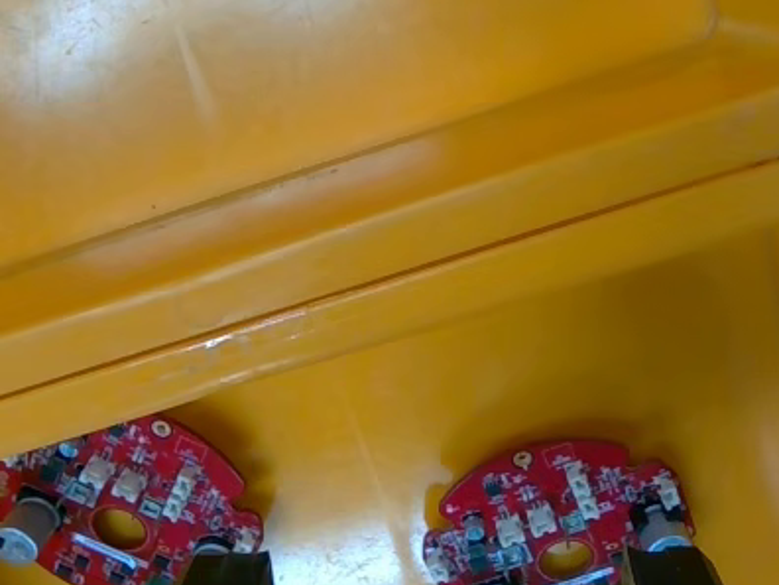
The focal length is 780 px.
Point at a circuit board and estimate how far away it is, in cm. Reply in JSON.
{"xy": [565, 528], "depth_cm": 26.0}
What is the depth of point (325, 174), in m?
0.230
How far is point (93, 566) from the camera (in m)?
0.274
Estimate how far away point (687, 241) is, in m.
0.177
